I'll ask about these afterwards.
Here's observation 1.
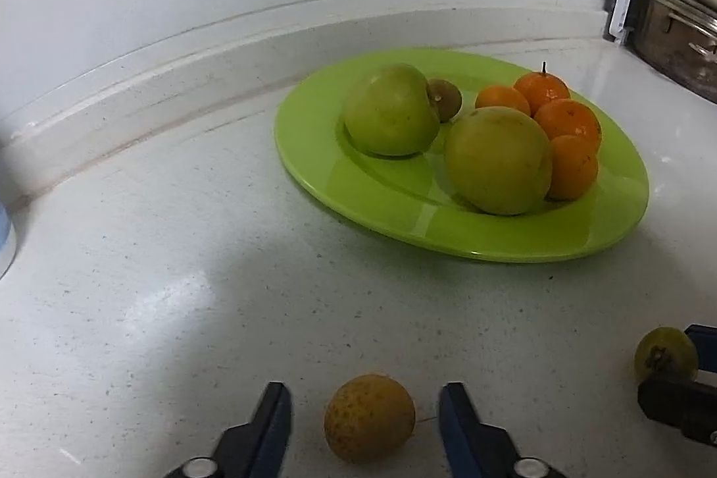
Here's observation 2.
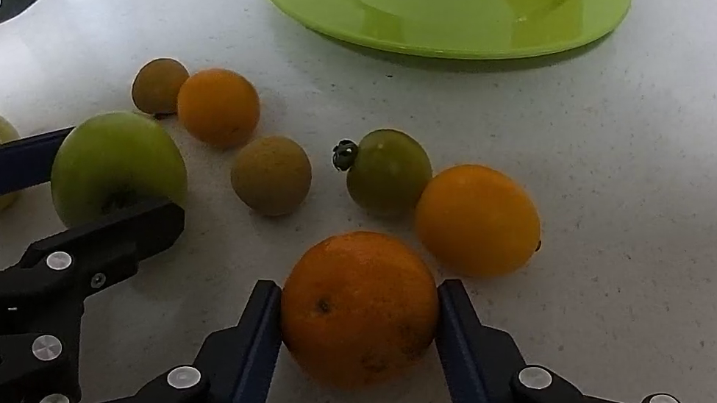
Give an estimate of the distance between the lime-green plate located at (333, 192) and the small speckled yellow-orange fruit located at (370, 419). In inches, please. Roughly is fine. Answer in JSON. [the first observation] {"answer_in": 4}
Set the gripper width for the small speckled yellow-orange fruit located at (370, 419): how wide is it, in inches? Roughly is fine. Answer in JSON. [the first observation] {"answer_in": 1}
